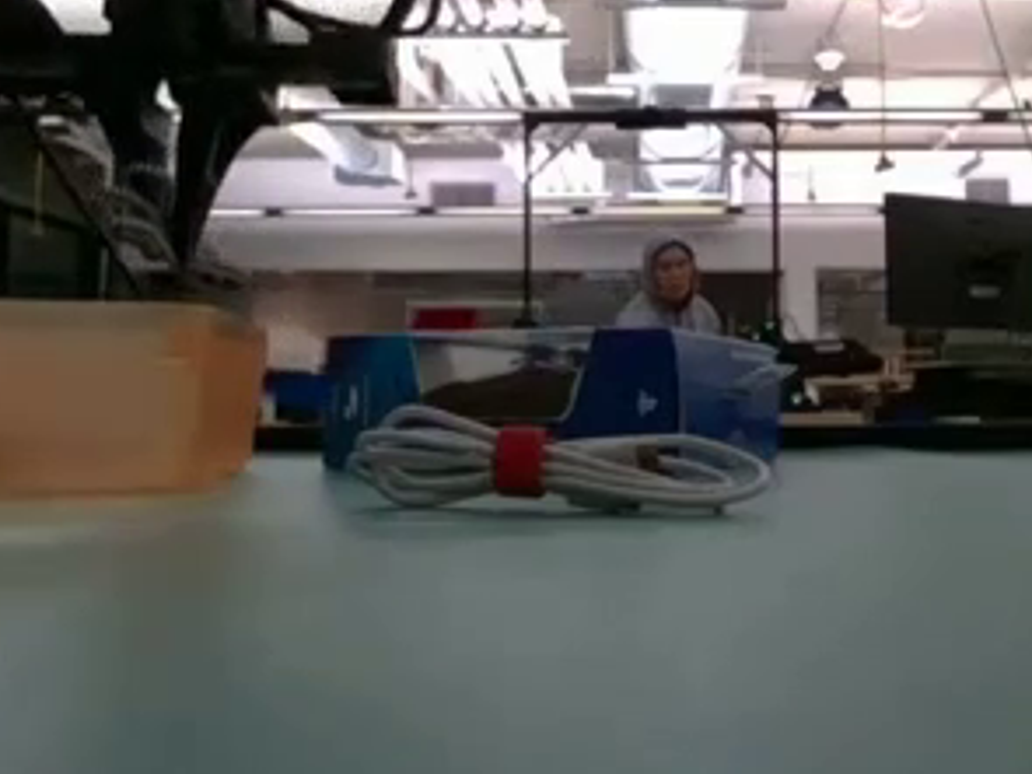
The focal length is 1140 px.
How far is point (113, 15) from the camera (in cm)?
46.7
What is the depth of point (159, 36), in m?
0.51
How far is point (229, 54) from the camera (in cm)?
48.2
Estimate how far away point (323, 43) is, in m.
0.47
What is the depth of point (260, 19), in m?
0.52
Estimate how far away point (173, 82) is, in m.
0.56
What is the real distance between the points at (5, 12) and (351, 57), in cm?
13.7
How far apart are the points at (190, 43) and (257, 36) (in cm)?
3.4
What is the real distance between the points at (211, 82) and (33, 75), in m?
0.10
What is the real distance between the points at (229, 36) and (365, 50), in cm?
6.1
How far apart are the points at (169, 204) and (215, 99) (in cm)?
4.9
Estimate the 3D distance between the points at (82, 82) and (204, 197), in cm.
6.6
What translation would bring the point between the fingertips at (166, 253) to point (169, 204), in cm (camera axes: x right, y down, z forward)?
0.6, -2.0, -1.0
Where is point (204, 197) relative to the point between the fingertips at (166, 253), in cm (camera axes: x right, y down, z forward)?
1.4, -2.4, 0.5
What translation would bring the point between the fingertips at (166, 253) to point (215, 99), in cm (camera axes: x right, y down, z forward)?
2.8, -6.3, -1.8
